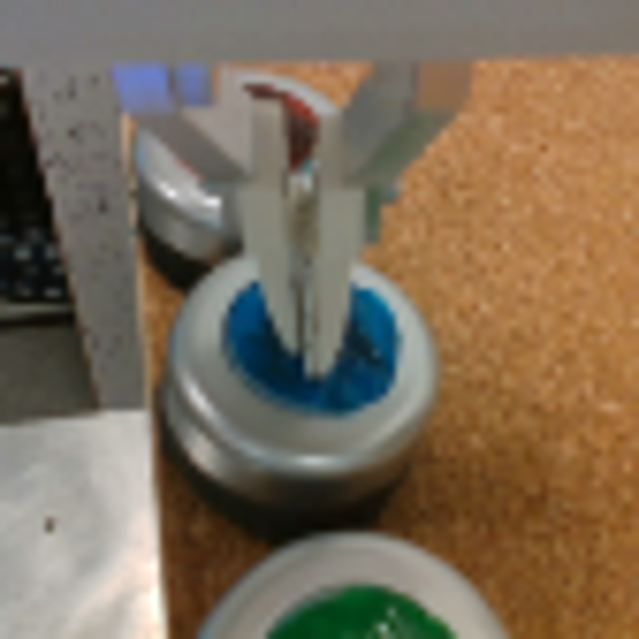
Distance of the spot at pixel 110,384 from the lens? Roughly is fine. Reply in plain English.
The picture puts the spot at pixel 110,384 at a depth of 120 cm.
Tell me which of the spot at pixel 26,201 and the spot at pixel 376,399 sits nearer to the lens. Reply in plain English.
Between the spot at pixel 26,201 and the spot at pixel 376,399, the one more in the foreground is the spot at pixel 376,399.
how far away is the spot at pixel 536,505 from the camera in this shot
Roughly is fine. Reply in plain English.
From the lens, the spot at pixel 536,505 is about 22 cm away.
Depth to the spot at pixel 498,391, please. Roughly is fine. Reply in plain English.
The estimated depth of the spot at pixel 498,391 from the camera is 24 cm.
Where along the depth axis is the spot at pixel 574,186, counting from the camera? Roughly is fine. Reply in plain English.
Relative to the camera, the spot at pixel 574,186 sits at a depth of 29 cm.
What's the 3D distance the spot at pixel 49,376 to the spot at pixel 498,391? Roughly is fine. Reply in plain English.
The distance of the spot at pixel 49,376 from the spot at pixel 498,391 is about 109 cm.
